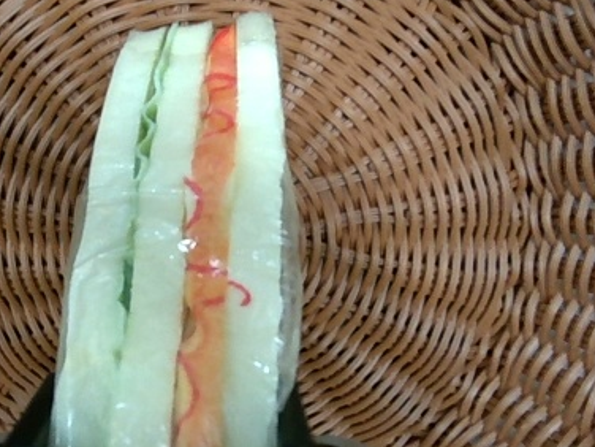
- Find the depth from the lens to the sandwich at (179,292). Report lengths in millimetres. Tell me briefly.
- 133 millimetres from the camera.
